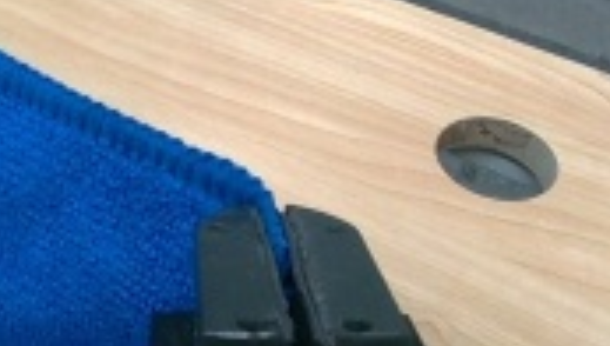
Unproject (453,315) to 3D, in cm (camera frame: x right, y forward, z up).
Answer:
(5.0, 27.3, -5.0)

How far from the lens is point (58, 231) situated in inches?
5.54

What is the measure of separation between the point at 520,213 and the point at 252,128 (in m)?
0.113

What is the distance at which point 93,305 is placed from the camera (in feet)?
0.448

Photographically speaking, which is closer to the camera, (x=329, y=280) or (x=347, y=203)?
(x=329, y=280)

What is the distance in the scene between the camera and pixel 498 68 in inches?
14.85

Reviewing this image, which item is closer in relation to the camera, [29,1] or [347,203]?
[347,203]

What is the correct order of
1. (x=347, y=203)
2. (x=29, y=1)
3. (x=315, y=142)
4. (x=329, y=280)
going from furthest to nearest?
(x=29, y=1)
(x=315, y=142)
(x=347, y=203)
(x=329, y=280)

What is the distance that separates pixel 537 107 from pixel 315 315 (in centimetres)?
29.8

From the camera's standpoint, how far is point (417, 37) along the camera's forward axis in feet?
1.279

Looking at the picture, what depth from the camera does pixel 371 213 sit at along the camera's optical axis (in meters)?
0.303

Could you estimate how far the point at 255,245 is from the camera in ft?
0.325

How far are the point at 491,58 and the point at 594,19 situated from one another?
3.965ft

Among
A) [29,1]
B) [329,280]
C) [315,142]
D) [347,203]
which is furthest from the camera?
[29,1]

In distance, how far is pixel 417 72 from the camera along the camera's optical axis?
0.370 metres

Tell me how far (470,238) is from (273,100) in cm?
10.6

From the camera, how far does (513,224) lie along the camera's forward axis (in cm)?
30.7

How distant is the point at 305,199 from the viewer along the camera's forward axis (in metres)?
0.306

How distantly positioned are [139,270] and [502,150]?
0.774 ft

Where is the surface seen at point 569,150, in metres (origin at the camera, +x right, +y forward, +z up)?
(0.110, 0.342, 0.009)

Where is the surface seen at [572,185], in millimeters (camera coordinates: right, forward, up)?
(106, 327, -6)

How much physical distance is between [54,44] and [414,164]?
178mm

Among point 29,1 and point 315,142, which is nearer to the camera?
point 315,142
